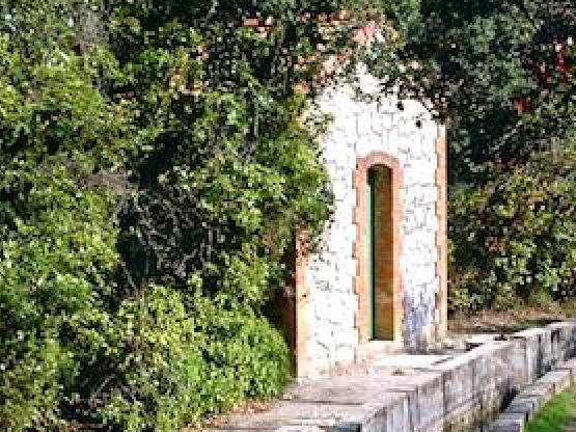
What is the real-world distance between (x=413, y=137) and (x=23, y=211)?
12.2m

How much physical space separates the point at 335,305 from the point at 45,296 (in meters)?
8.16

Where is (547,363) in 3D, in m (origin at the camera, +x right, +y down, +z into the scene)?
(3.67, 2.09, 18.98)

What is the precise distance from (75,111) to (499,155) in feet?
8.77

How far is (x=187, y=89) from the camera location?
518 inches

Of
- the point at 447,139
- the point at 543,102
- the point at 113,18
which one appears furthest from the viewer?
the point at 447,139

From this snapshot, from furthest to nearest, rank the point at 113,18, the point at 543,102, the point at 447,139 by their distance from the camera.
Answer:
1. the point at 447,139
2. the point at 113,18
3. the point at 543,102

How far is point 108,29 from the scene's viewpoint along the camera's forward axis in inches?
510

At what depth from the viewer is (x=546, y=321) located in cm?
2441

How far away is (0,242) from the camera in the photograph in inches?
318

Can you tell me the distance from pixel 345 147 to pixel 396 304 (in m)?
2.87

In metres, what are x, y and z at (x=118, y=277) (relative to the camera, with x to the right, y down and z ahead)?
(-1.61, 0.59, 13.05)

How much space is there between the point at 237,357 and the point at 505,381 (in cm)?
461

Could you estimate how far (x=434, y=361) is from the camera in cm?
1792

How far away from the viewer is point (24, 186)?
769cm

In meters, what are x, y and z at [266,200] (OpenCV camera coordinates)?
(-0.21, -0.15, 13.66)

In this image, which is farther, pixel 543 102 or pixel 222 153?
pixel 222 153

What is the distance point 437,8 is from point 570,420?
21.9ft

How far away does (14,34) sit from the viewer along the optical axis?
390 inches

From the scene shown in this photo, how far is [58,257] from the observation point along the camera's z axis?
364 inches

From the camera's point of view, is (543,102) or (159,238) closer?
(543,102)

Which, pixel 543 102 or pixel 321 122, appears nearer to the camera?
pixel 543 102

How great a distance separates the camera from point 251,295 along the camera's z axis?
13.9 meters
